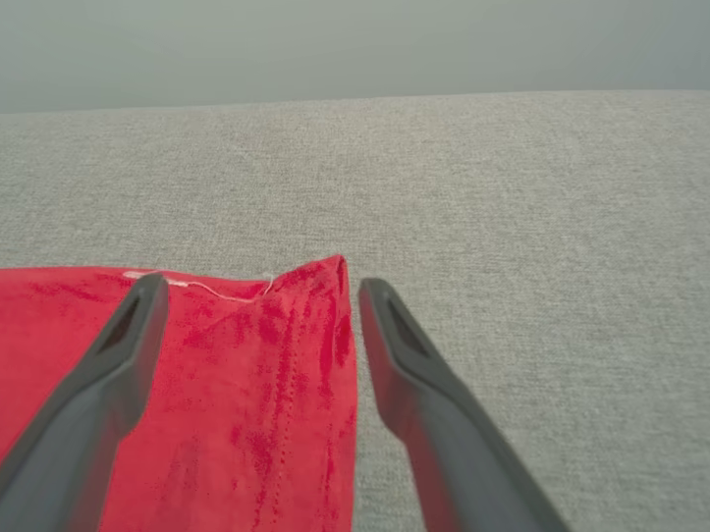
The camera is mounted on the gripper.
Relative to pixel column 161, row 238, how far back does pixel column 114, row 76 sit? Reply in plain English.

From the viewpoint, pixel column 114, row 76 is farther than pixel column 161, row 238 by approximately 30.2 cm.

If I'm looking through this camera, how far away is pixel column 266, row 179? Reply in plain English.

The scene depth at pixel column 266, row 179 is 24.8 cm.

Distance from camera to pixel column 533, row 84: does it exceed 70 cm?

nope

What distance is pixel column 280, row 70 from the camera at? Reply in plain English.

From where the picture was taken, pixel column 280, row 70 is about 51.0 cm away.

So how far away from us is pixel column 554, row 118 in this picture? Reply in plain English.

Pixel column 554, row 118 is at a depth of 31.1 cm.

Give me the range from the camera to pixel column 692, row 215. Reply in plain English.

The z-distance from the camera to pixel column 692, row 215 is 24.1 cm.

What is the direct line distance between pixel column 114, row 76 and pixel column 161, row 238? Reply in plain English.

Taking depth into account, pixel column 114, row 76 and pixel column 161, row 238 are 41.4 cm apart.

